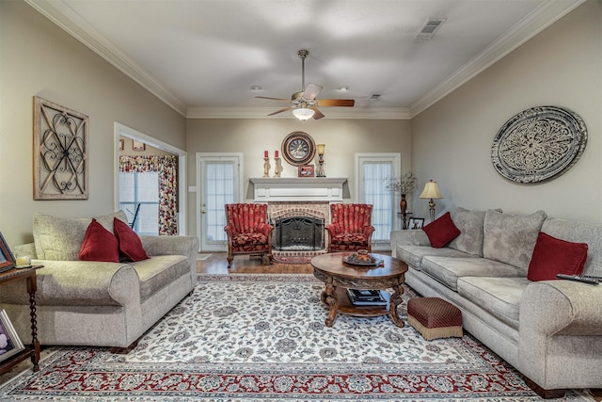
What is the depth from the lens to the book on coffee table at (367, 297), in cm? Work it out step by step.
Edge pixels: (348, 298), (387, 299)
Physical size parallel to the image plane ≈ 38.3 cm
Size in pixels = √((387 - 348)² + (299 - 298)²) = 39 px
Focal length ≈ 280 px
Distance from the camera = focal length × physical size / size in pixels = 280 × 38.3 / 39 = 275.0 cm
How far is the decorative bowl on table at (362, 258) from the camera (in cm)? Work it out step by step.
Edge pixels: (342, 259), (376, 260)
Physical size parallel to the image plane ≈ 34.8 cm
Size in pixels = √((376 - 342)² + (260 - 259)²) = 34 px
Distance from the camera = focal length × physical size / size in pixels = 280 × 34.8 / 34 = 286.6 cm
